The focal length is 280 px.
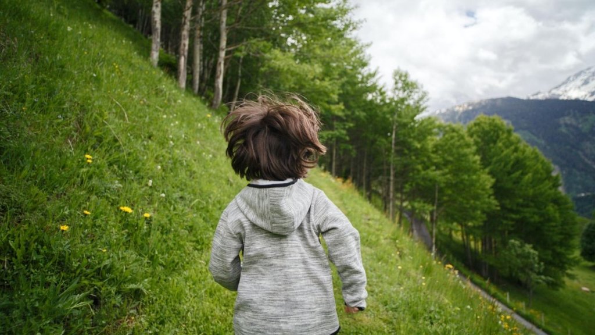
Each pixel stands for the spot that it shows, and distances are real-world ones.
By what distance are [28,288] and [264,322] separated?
1835mm

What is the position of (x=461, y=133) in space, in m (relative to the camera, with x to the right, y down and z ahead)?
(14.55, -3.02, 24.66)

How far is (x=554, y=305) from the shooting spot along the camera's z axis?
2542cm

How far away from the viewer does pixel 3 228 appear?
2.20 metres

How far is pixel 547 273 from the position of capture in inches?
1042

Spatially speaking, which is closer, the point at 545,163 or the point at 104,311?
the point at 104,311

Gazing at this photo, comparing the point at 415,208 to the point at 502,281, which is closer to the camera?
the point at 415,208

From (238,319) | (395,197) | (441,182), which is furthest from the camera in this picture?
(395,197)

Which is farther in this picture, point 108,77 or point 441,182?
point 441,182

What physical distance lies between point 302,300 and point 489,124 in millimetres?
38261

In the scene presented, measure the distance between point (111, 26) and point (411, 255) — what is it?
1312 cm

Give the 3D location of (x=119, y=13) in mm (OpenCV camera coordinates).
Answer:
(-17019, -14743, 26484)

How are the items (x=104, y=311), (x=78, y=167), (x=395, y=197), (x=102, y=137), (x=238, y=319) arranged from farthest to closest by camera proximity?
(x=395, y=197) > (x=102, y=137) > (x=78, y=167) > (x=104, y=311) > (x=238, y=319)

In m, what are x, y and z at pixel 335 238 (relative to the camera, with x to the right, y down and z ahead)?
(0.23, 0.42, 1.64)

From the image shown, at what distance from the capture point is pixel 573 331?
19.6 meters

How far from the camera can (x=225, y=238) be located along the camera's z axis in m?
1.71

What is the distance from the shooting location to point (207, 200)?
464cm

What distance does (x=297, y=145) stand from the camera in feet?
5.43

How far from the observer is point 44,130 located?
126 inches

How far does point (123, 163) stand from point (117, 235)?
142 centimetres

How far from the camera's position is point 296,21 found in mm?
10625

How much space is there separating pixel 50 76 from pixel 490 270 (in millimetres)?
40344

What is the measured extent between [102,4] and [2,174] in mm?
13399
